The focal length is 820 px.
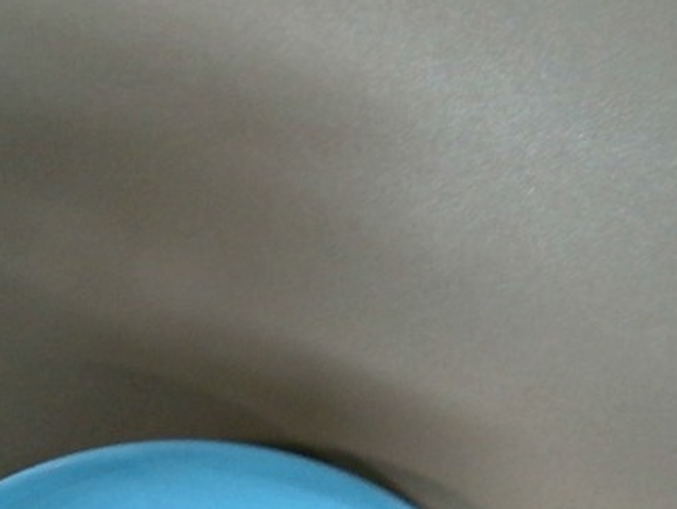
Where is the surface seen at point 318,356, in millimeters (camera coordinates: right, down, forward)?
(-5, 27, 215)

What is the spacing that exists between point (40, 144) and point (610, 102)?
0.143 m

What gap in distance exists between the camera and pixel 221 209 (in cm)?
20.8

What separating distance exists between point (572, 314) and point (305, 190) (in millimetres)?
78

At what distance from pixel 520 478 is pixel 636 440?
0.033 m

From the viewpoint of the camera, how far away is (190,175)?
20.7 cm

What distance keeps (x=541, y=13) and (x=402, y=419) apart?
4.31 inches

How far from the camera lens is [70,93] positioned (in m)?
0.203

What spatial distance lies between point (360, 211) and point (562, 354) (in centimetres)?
6.7

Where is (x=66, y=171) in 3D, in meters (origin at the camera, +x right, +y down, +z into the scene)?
(-0.069, -0.021, 0.206)

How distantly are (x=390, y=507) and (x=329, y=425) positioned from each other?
0.030m

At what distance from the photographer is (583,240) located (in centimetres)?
21.3

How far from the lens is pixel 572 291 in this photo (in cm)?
21.5

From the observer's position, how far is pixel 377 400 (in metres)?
0.217

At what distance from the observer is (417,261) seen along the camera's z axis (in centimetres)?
21.2

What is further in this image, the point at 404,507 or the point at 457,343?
the point at 457,343

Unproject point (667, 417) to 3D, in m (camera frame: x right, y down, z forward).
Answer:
(0.090, 0.045, 0.221)

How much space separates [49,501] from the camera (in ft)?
0.680

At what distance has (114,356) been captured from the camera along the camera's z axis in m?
0.213

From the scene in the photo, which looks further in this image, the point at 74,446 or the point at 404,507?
the point at 74,446
